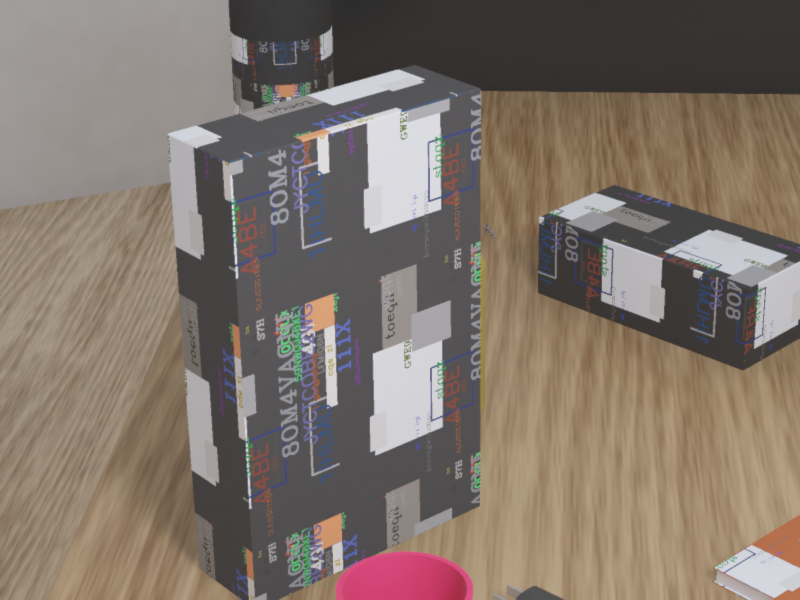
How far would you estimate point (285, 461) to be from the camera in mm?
1093

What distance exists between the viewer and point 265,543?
3.620 ft

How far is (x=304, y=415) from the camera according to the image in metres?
1.091

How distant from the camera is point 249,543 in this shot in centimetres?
109.8

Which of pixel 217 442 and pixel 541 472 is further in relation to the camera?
pixel 541 472

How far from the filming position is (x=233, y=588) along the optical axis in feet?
3.705

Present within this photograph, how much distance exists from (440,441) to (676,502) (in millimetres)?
164

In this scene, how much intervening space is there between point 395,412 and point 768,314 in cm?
36.9

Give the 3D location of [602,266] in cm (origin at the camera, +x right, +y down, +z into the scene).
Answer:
(15.4, -2.6, 144.9)

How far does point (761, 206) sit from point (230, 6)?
492 millimetres

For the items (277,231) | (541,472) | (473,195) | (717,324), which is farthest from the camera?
(717,324)

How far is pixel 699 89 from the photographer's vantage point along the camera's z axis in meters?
1.937

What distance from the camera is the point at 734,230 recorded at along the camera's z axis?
144.9 centimetres

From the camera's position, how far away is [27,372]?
320.1 centimetres

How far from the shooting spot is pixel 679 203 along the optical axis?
167.3cm

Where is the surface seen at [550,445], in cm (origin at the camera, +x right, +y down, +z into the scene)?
(10.2, 9.9, 128.8)

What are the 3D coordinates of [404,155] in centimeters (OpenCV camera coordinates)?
(0.3, -8.2, 107.6)

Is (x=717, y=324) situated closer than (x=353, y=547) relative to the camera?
No

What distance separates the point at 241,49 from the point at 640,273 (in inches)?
16.51

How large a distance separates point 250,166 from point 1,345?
2374 millimetres

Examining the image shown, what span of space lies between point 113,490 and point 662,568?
36.0cm

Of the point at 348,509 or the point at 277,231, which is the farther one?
the point at 348,509

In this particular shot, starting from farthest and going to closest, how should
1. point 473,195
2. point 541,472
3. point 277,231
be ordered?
point 541,472
point 473,195
point 277,231
